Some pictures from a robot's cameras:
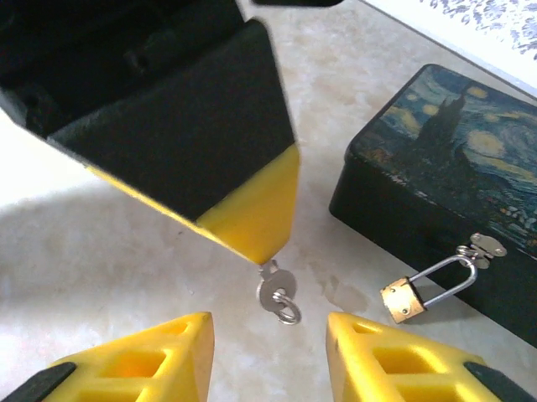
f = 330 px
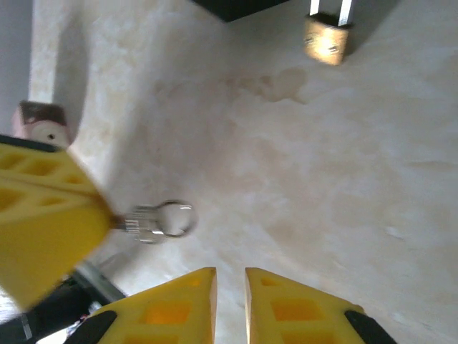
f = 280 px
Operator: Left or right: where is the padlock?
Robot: right
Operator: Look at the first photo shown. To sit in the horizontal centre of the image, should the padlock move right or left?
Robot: left
